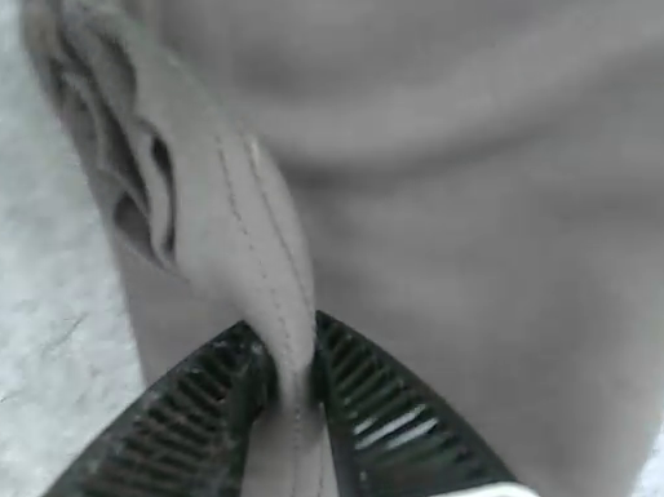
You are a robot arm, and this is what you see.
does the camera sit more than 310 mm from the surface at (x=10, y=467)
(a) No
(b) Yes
a
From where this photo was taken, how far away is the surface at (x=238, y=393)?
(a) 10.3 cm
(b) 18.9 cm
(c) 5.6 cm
a
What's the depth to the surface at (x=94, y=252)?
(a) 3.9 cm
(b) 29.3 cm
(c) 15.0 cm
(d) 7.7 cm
c
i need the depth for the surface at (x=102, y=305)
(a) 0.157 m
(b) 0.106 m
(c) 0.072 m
a
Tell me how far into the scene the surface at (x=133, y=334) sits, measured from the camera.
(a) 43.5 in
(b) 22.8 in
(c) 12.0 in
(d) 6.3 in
d
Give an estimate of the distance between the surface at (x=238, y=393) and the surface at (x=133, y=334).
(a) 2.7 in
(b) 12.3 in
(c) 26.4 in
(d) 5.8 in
a
